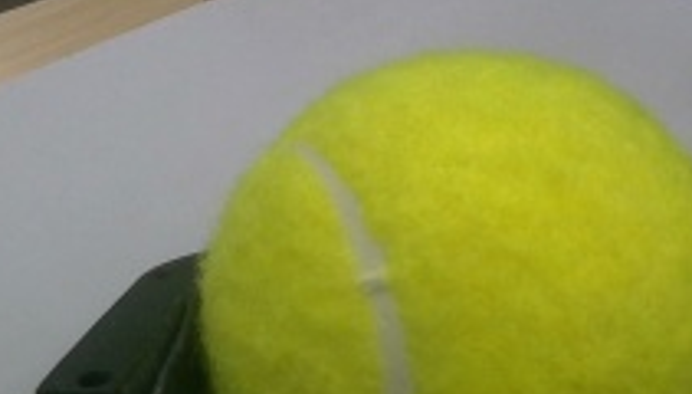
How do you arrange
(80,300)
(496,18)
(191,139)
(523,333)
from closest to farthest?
(523,333) → (80,300) → (191,139) → (496,18)

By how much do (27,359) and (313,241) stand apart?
0.233 metres

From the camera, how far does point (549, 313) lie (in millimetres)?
59

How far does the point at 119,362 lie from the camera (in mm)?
71

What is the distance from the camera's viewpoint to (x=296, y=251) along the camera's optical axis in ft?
0.212

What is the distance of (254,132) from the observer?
0.375 metres

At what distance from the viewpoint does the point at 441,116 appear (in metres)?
0.068

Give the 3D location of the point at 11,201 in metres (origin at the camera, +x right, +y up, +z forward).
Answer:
(-0.146, -0.003, 0.321)

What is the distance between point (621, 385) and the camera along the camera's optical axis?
5.9cm

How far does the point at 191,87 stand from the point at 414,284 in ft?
1.174

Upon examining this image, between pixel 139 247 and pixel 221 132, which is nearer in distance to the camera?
pixel 139 247

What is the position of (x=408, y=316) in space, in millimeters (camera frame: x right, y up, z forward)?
(5, -10, 60)

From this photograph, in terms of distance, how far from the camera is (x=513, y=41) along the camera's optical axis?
479 millimetres

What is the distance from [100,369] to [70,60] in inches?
14.66

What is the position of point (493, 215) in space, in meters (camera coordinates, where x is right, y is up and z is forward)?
(0.013, -0.002, 0.060)

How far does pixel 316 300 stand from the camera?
63 mm

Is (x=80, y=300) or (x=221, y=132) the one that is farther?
(x=221, y=132)

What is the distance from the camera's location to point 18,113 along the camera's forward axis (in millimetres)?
368

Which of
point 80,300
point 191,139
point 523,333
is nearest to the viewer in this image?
point 523,333

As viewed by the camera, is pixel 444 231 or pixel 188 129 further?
pixel 188 129

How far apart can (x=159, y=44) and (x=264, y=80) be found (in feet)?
0.223

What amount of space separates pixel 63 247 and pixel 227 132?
10.5 cm
